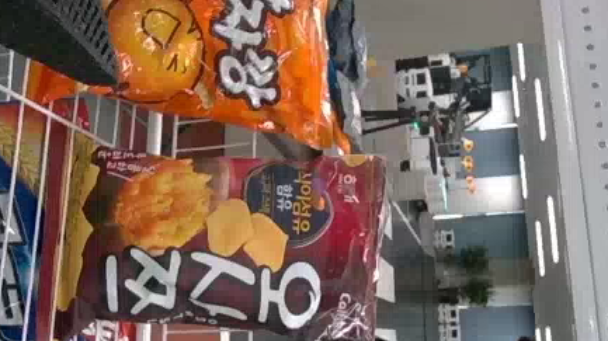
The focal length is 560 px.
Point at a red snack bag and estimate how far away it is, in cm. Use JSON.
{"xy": [230, 243], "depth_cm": 38.8}
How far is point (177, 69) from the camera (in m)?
0.40
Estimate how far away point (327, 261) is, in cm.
41.8
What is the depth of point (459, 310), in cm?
806.6
